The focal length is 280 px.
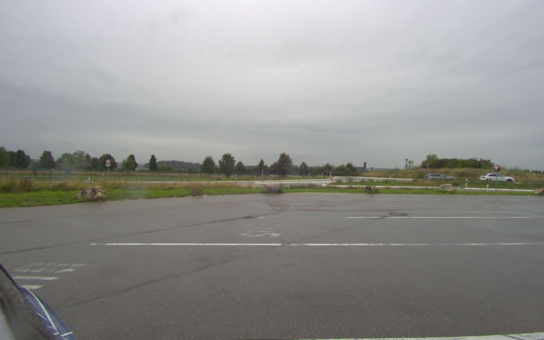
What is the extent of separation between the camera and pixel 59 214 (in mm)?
8942

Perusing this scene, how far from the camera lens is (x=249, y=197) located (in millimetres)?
15370

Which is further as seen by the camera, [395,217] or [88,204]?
[88,204]

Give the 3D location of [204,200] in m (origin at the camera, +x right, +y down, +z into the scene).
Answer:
(-3.15, 1.52, 14.11)

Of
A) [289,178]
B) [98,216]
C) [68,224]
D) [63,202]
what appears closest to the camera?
[68,224]

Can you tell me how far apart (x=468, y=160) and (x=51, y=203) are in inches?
3179

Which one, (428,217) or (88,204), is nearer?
(428,217)

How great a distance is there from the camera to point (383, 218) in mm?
9749

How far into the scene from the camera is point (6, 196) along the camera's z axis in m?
11.5

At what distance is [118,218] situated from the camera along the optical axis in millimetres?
8722

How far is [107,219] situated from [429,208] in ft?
39.1

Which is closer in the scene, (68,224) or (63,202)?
(68,224)

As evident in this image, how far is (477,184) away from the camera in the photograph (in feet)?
135

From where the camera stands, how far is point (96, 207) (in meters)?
10.7

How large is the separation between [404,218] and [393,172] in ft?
203

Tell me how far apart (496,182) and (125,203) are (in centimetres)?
4771

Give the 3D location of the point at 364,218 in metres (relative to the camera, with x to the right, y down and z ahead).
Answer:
(3.32, 1.63, 9.68)

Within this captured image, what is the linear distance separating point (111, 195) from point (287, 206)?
8433mm

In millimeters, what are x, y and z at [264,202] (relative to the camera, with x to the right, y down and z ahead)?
(-158, 1569, 13764)

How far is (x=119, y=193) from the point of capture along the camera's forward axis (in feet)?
47.0

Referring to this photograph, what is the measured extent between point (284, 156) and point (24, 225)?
57.2 metres

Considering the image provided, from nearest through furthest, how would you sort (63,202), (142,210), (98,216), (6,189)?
(98,216) → (142,210) → (63,202) → (6,189)

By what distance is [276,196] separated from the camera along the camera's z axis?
16.3 meters
